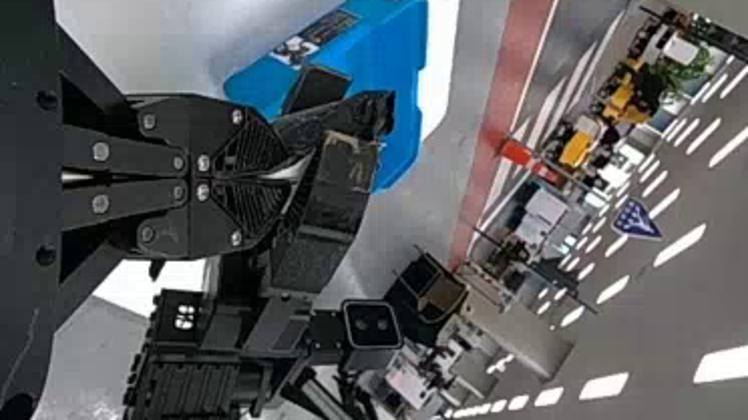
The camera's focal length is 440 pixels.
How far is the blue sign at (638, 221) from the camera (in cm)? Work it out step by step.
Actual size ~ 44.1 cm
Edge pixels: (620, 212), (659, 232)
Size in the image = sqrt((659 - 620)**2 + (232 - 212)**2) = 44 px
Depth = focal length * actual size / size in the image = 440 * 44.1 / 44 = 441.0 cm
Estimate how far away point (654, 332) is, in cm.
456.0
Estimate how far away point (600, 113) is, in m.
8.84
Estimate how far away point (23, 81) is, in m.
0.08
